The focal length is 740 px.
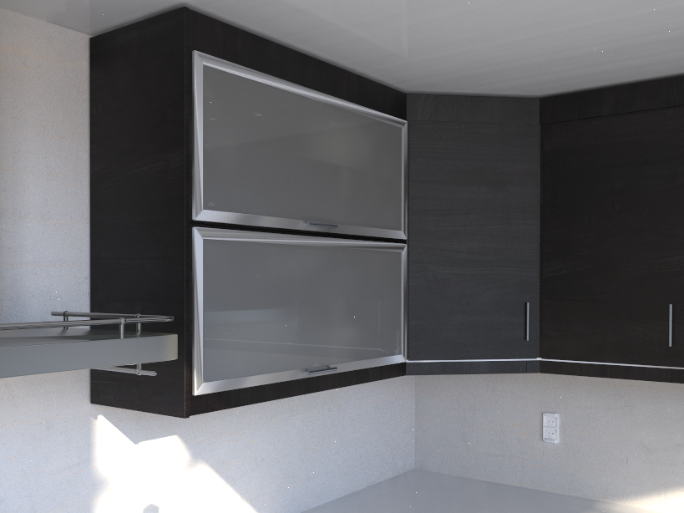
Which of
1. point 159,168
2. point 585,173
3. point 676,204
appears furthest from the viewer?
point 585,173

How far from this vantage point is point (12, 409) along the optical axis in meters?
1.67

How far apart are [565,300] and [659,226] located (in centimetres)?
36

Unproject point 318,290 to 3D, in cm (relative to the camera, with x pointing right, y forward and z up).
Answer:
(-6, 200, -9)

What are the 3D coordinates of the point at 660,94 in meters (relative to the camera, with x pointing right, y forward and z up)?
(0.95, 2.24, 0.48)

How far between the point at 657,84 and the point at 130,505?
6.33 feet

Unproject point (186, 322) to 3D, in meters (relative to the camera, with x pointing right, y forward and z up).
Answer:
(-0.34, 1.63, -0.15)

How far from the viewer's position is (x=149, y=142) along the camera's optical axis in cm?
171

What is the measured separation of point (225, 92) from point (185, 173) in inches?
9.3

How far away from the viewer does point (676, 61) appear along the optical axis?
2.10m

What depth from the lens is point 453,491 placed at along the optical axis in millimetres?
2734

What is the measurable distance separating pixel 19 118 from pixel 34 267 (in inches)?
13.6

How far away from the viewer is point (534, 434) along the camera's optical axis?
9.10 ft

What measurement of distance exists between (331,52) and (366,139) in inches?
11.7

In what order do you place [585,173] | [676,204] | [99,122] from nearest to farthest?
[99,122]
[676,204]
[585,173]

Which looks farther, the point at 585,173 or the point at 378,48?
the point at 585,173

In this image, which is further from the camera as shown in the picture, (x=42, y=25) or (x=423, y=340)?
(x=423, y=340)

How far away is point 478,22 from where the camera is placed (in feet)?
5.87

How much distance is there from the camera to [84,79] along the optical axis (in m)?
1.85

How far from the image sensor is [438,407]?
302 centimetres

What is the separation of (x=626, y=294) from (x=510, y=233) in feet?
1.33

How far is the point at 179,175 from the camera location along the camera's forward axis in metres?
1.65

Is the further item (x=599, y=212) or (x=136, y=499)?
(x=599, y=212)
